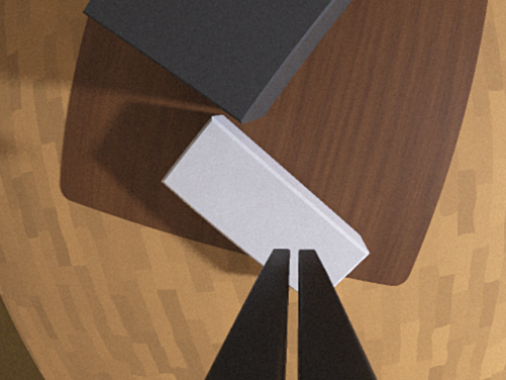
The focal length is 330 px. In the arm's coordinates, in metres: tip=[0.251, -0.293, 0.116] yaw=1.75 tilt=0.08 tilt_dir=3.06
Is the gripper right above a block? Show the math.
Block: pixel (260, 202)
Spot straight below the gripper: (292, 207)
Offset right in the image ≈ -0.016 m
Offset up in the image ≈ 0.002 m
Image right, in the arm's axes = (cos(yaw), sin(yaw)) = (cos(1.75), sin(1.75)) = (-0.178, 0.984)
Image up, in the arm's axes = (-sin(yaw), cos(yaw)) = (-0.984, -0.178)
Move = offset right × image right + offset up × image up = -0.016 × (-0.178, 0.984) + 0.002 × (-0.984, -0.178) = (0.001, -0.016) m
Goal = tip + move = (0.251, -0.293) + (0.001, -0.016) = (0.252, -0.309) m
Length of the move = √(0.001² + (-0.016)²) = 0.016 m
Lined up (within 0.02 m)? 0.016 < 0.02, so yes
